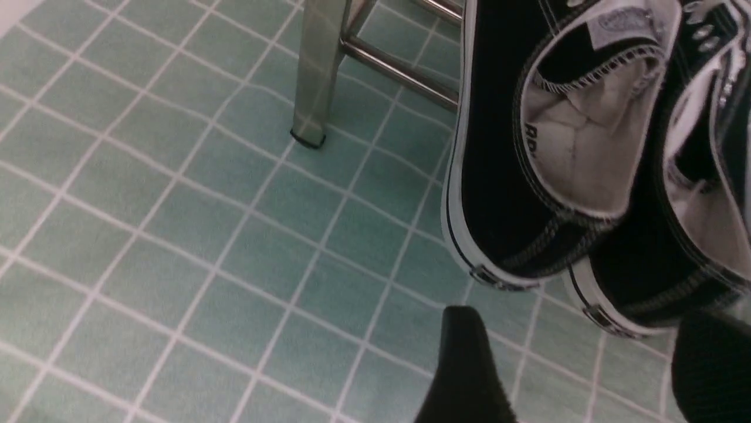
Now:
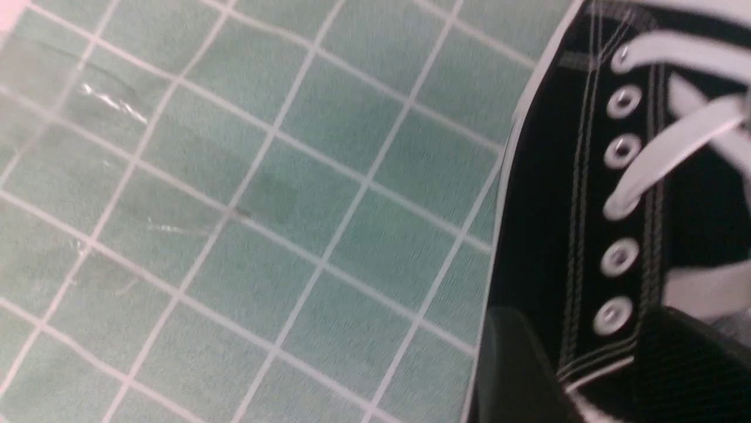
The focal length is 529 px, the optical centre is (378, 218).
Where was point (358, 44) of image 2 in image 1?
[141, 276]
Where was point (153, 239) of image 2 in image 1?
out of view
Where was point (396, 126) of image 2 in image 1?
[171, 346]
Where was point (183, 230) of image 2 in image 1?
out of view
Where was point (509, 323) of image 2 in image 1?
on the gripper
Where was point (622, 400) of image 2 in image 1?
on the gripper
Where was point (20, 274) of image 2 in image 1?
out of view
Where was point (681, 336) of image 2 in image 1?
on the gripper
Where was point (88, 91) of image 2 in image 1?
out of view
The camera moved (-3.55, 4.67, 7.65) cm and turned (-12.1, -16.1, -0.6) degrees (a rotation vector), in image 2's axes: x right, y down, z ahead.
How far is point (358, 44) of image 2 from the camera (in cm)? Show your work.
Match in image 1: (141, 276)
Lens distortion: small
Corrected for the turn = (141, 276) rotated by (12.1, 16.1, 0.6) degrees = (304, 161)
Disparity in y = 161 - 44 = 117 px
Pixels from centre = 161 - 218 = -57 px
Depth = (focal length · move down - pixels from centre · move ahead) / disparity = (529 · 4.67 - (-57) · 7.65) / 117 = (2470.43 - (-436.05)) / 117 = 2906.48 / 117 = 24.8 cm
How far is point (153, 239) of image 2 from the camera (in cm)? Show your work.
Match in image 1: out of view, so can't triangulate
Depth ≈ 24.2 cm
